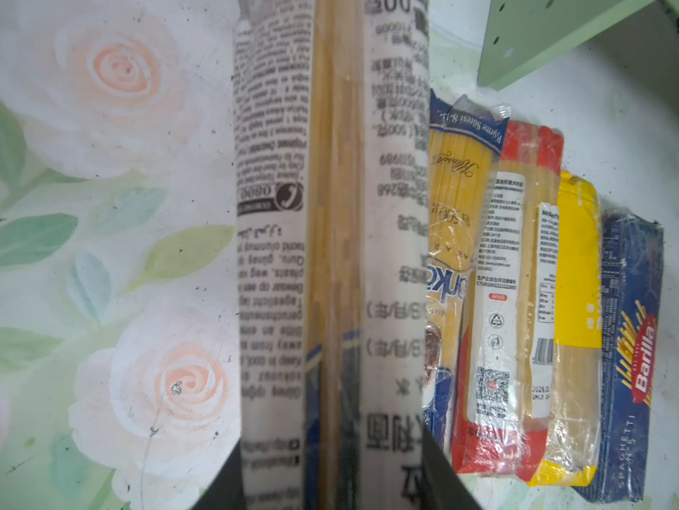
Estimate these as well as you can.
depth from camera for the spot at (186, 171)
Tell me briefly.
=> Close to 173 mm.
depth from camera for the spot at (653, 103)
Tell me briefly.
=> Close to 368 mm.
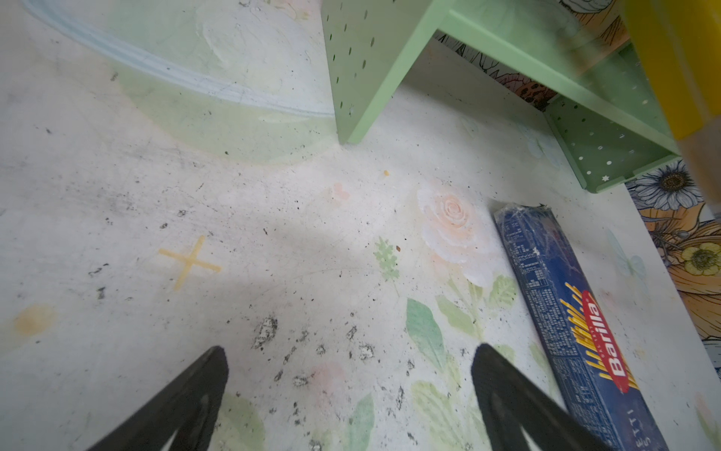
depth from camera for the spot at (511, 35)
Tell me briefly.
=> Close to 173 mm.
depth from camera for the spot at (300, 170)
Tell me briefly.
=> Close to 209 mm.
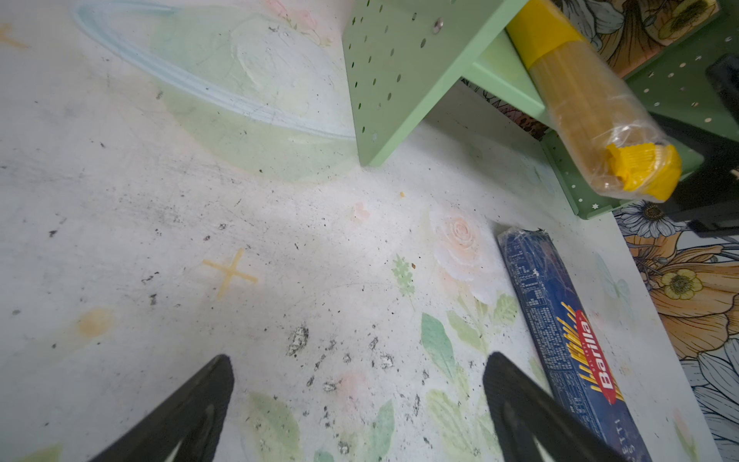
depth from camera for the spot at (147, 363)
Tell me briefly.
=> Close to 130 mm.
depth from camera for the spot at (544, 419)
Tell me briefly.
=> Close to 69 mm.
